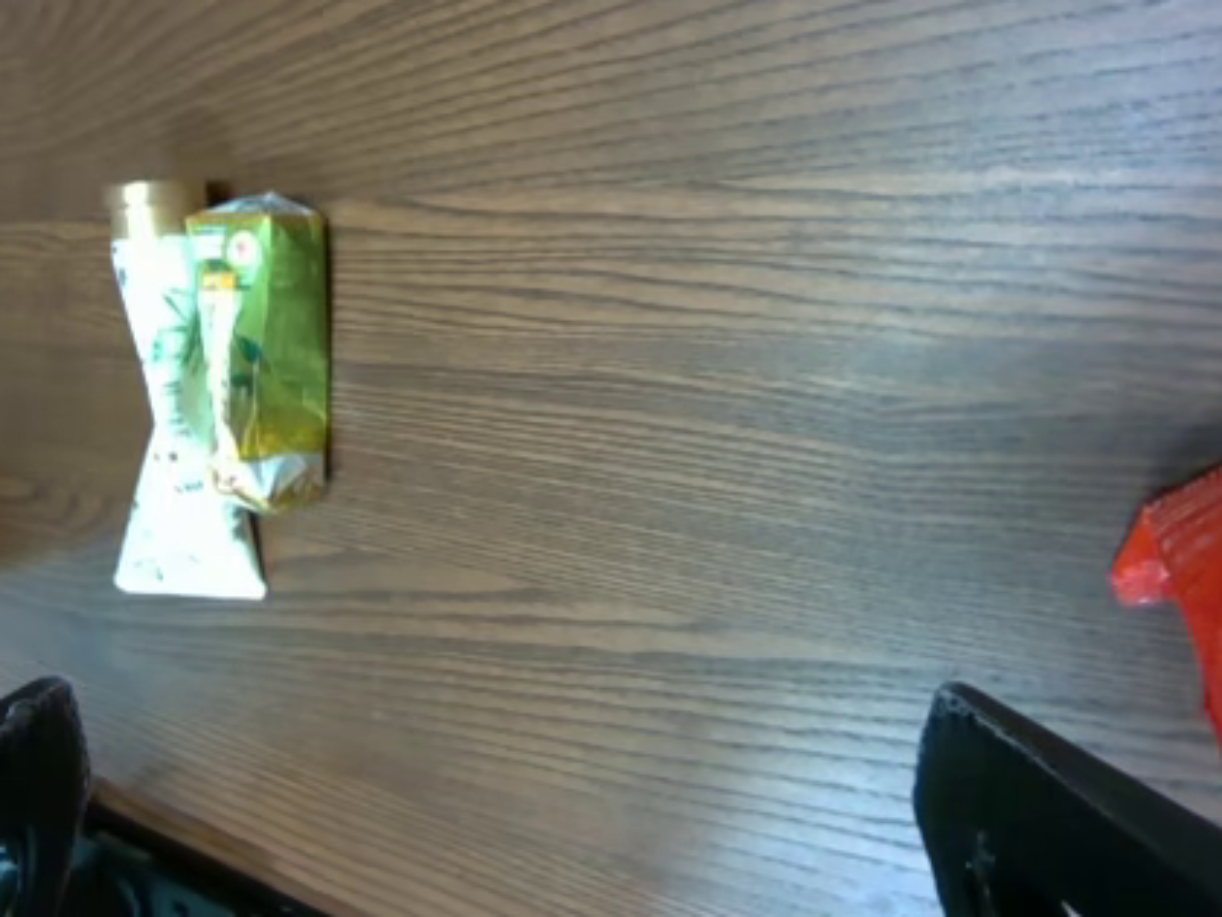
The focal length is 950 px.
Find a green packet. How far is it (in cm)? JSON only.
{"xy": [257, 397], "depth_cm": 41.5}
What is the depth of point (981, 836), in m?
0.083
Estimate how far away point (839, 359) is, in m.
0.320
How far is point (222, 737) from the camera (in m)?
0.522
